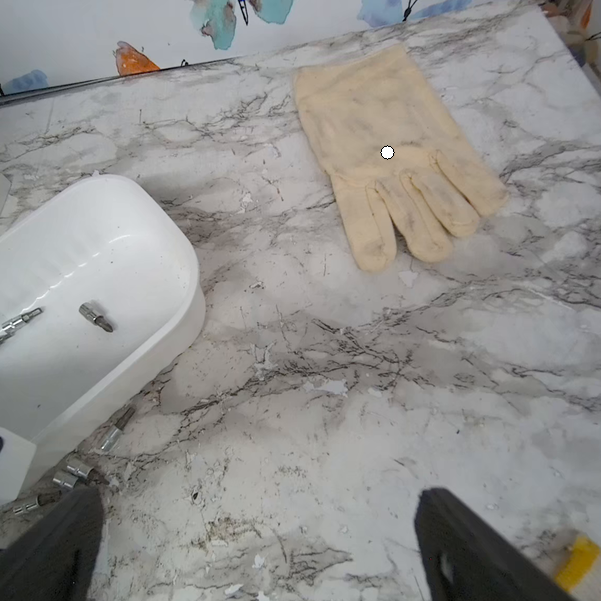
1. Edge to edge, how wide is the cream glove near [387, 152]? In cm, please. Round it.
13 cm
